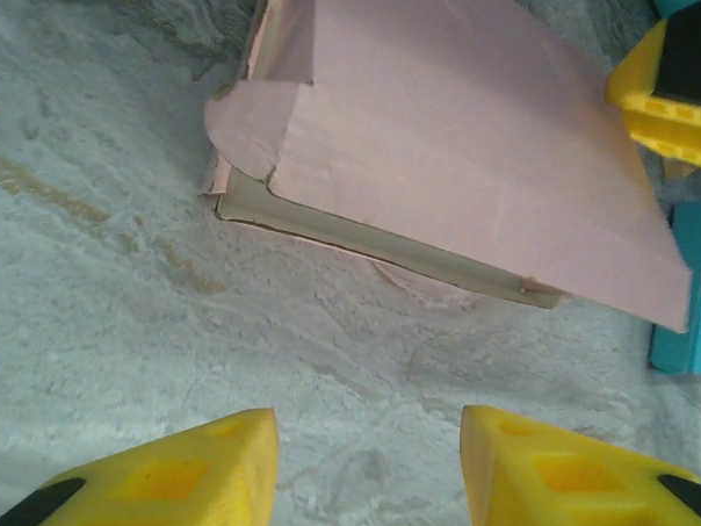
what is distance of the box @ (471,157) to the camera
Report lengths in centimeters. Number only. 13.6
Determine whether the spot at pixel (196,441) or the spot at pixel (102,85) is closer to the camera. spot at pixel (196,441)
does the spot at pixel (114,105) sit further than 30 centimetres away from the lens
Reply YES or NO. NO
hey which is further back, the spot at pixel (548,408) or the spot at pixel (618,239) spot at pixel (548,408)
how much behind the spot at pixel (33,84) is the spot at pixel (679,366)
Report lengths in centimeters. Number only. 17.6
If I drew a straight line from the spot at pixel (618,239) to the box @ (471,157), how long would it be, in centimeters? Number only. 7.6
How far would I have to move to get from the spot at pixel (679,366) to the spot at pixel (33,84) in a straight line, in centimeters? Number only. 43.1
